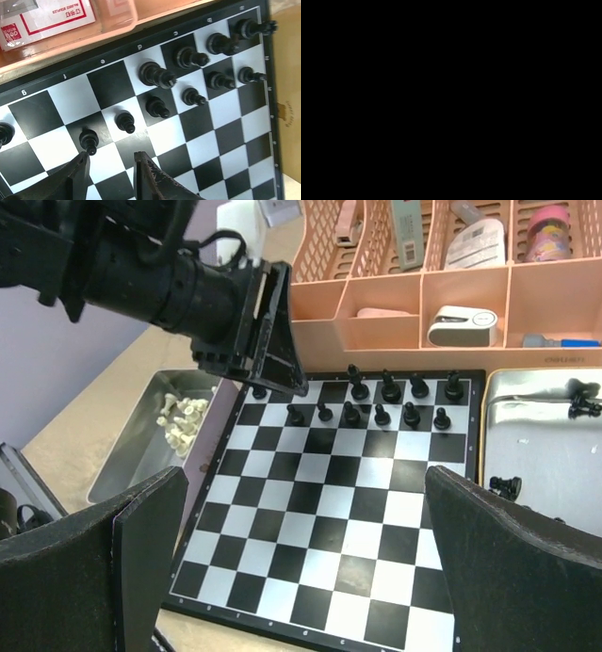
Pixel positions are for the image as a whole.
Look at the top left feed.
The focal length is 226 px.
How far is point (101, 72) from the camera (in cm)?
17.5
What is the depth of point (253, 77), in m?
0.195
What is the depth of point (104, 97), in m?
0.182
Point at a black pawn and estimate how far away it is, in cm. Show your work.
Location: (88, 139)
Opposite edges: (78, 137), (97, 145)
Apparent span = sqrt((97 - 78)^2 + (145 - 137)^2) = 21 px
Actual span: about 1.7 cm
Depth = focal length * actual span / apparent span = 226 * 1.7 / 21 = 18.3 cm
